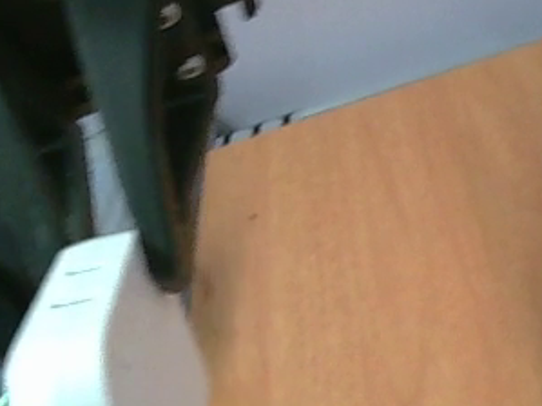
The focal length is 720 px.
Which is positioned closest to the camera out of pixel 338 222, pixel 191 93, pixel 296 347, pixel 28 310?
pixel 191 93

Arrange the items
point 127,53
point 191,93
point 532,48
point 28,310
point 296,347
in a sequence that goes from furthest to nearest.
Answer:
point 532,48 > point 296,347 > point 28,310 > point 191,93 > point 127,53

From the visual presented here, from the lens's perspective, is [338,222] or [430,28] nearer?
[338,222]

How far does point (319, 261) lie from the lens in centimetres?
47.6

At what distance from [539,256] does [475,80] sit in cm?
20.4

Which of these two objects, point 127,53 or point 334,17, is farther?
point 334,17

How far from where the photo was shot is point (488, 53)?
64.9 cm

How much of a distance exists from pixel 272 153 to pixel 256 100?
118 millimetres

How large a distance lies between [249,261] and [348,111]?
0.170 meters

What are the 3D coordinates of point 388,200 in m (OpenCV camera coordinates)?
(0.083, -0.002, 0.493)

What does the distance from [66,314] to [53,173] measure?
0.049 m

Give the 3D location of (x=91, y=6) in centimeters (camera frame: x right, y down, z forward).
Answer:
(-3.8, -4.2, 16.0)

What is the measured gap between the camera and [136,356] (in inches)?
5.24

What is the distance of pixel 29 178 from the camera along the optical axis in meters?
0.160

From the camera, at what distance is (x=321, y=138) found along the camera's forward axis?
585 millimetres

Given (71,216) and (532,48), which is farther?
(532,48)

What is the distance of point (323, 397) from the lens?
392 millimetres

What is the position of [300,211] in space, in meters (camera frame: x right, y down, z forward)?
(0.022, 0.006, 0.525)

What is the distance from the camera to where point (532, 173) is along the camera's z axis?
0.455 metres

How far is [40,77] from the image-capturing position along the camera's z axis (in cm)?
19.8

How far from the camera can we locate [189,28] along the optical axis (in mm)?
191

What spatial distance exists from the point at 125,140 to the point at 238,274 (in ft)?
1.141

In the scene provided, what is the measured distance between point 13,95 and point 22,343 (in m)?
0.067
